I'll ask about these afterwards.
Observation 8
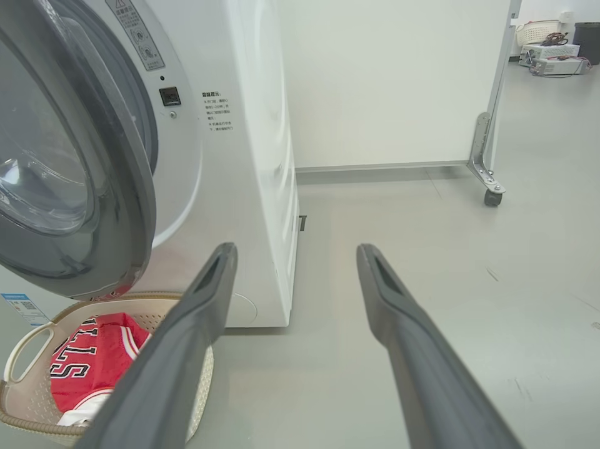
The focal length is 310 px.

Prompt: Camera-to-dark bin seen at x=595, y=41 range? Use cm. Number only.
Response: 213.9

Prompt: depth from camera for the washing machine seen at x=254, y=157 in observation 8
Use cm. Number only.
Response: 38.3

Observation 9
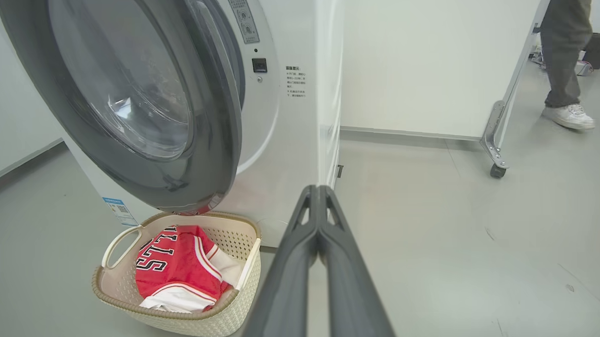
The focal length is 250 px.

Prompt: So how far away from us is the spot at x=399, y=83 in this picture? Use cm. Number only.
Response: 90.2

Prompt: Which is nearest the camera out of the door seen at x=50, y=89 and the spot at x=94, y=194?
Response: door seen at x=50, y=89

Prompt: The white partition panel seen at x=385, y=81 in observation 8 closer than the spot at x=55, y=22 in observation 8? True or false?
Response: False.

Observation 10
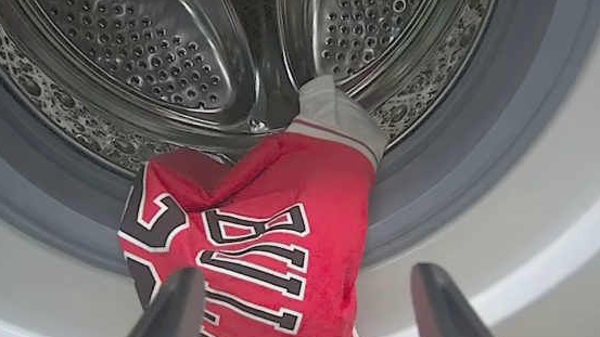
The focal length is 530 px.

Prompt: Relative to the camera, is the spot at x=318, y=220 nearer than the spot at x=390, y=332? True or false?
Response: True.

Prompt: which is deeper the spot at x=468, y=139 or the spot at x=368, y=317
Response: spot at x=368, y=317

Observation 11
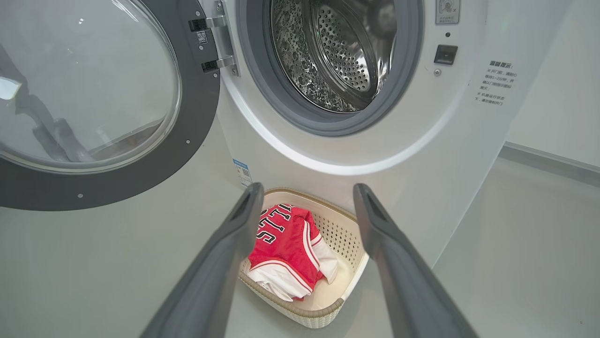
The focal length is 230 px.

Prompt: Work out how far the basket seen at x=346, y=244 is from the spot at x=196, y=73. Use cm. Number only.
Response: 47.4

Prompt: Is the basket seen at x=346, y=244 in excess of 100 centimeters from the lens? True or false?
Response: False.

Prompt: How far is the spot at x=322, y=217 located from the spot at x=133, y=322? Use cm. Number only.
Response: 46.5

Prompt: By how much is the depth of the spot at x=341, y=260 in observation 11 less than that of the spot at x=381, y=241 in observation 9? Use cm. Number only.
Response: 12.7

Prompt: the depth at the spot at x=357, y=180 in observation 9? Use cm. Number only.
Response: 88.2

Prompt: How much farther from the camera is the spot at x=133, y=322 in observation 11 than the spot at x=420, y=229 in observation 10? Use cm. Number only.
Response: 18.2

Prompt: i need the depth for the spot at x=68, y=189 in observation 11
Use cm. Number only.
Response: 36.1

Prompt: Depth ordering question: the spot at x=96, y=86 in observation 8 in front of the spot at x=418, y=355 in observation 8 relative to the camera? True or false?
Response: False.

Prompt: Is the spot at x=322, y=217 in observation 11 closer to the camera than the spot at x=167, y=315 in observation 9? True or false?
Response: False.

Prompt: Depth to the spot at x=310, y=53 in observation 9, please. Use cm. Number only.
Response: 33.9

